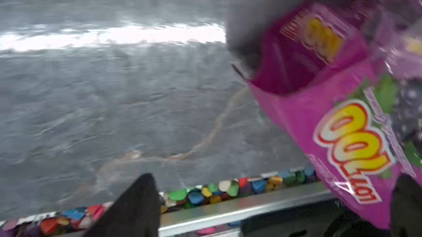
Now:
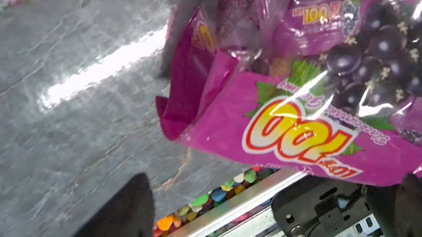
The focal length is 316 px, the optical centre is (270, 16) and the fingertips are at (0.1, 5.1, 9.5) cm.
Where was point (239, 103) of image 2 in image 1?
[339, 90]
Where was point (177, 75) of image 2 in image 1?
[266, 52]
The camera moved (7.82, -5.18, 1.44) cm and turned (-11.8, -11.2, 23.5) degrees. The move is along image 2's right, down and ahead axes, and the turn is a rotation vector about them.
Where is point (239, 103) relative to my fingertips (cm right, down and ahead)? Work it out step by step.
Match in image 1: (339, 90)
Lens distortion: small
Without the rotation = (339, 90) rotated by (11.8, 11.2, -23.5) degrees = (416, -20)
Shift in x = 416 − 239 = 177 px
Pixels from centre = 416 − 270 = 146 px
Depth = (focal length × move right − pixels from centre × move ahead) / shift = (316 × 7.82 − 146 × 1.44) / 177 = (2471.12 − 210.24) / 177 = 2260.88 / 177 = 12.8 cm
Right of the camera ≈ -1.3 cm
Down from the camera ≈ 3.3 cm
Offset = (right, down, depth) − fingertips = (-1.3, 3.3, 12.8) − (0.1, 5.1, 9.5) = (-1.4, -1.8, 3.3) cm
Between the fingers? no
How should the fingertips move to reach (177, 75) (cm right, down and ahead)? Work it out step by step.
Match in image 1: (266, 52)
Lens distortion: small
Without the rotation = (266, 52) rotated by (11.8, 11.2, -23.5) degrees = (329, -26)
Shift in x = 329 − 177 = 152 px
Pixels from centre = 329 − 270 = 59 px
Depth = (focal length × move right − pixels from centre × move ahead) / shift = (316 × 7.82 − 59 × 1.44) / 152 = (2471.12 − 84.96) / 152 = 2386.16 / 152 = 15.7 cm
Right of the camera = (x − centre x) × depth / focal length = (177 − 270) × 15.7 / 316 = -4.6 cm
Down from the camera = (y − centre y) × depth / focal length = (75 − 16) × 15.7 / 316 = 2.9 cm
Offset = (right, down, depth) − fingertips = (-4.6, 2.9, 15.7) − (0.1, 5.1, 9.5) = (-4.7, -2.2, 6.2) cm
Between the fingers? no
